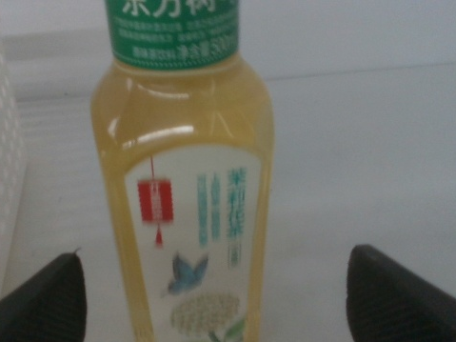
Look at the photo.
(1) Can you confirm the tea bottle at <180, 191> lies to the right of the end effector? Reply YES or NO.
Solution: NO
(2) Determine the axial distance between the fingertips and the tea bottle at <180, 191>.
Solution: ~0.022 m
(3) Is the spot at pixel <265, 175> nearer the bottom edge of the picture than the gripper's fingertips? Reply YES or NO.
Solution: NO
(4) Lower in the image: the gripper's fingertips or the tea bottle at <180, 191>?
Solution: the gripper's fingertips
